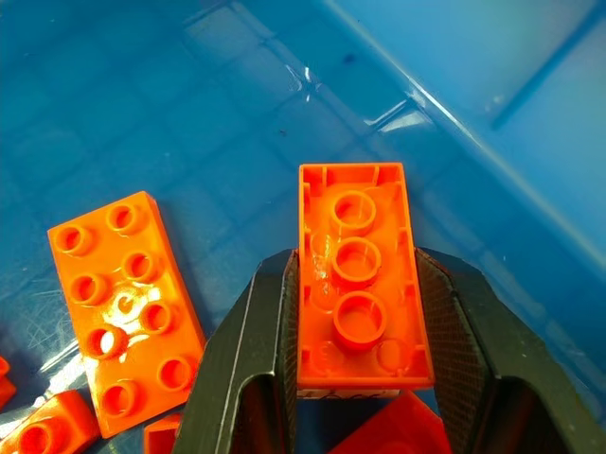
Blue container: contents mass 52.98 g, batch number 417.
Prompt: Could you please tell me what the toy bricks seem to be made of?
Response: Shiny, hard plastic

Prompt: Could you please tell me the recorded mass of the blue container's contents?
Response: 52.98 g

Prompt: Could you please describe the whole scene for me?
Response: Dark gripper fingers are holding an orange toy brick with its hollow underside facing the camera. Another orange brick lies studs-up to the left, with more orange and red pieces partly visible along the bottom. They are all in or above a shiny blue container.

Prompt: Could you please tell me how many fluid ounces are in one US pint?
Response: 16 US fluid ounces

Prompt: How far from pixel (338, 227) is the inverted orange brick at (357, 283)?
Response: I get 1.6 centimetres.

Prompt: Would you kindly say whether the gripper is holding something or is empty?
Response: The gripper is closed on a brick, so it is not empty.

